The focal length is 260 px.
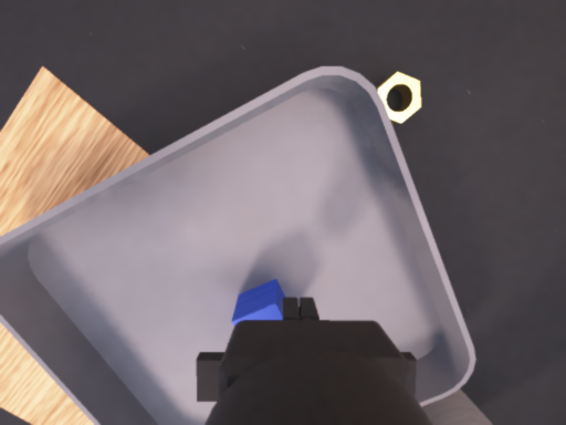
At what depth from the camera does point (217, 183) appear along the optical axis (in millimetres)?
181

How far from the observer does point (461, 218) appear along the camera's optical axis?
195 mm

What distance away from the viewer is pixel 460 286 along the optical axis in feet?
0.688

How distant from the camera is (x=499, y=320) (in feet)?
0.718

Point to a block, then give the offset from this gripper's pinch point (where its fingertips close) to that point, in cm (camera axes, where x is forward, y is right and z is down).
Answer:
(260,303), offset (1.1, -2.5, -0.5)

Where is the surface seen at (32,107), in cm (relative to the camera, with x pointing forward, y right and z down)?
(16.9, -16.3, -6.8)

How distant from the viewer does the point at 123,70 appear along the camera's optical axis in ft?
0.542

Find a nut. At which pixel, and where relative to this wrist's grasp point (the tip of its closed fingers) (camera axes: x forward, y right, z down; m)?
[407,94], offset (0.000, 0.070, -0.142)

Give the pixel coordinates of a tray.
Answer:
(224, 238)

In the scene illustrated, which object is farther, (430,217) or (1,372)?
(1,372)

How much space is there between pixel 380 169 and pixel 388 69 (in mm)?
64

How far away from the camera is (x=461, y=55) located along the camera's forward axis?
0.549 feet

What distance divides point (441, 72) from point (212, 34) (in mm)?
149

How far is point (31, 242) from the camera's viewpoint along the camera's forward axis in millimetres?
189

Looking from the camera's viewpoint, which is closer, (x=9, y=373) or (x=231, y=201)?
(x=231, y=201)

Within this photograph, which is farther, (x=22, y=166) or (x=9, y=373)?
(x=9, y=373)

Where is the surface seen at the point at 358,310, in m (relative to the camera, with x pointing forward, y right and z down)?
(0.209, 0.061, 0.079)

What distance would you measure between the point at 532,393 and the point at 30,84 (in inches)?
18.52

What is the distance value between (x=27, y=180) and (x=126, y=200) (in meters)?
0.070

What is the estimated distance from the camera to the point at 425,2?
16.0cm
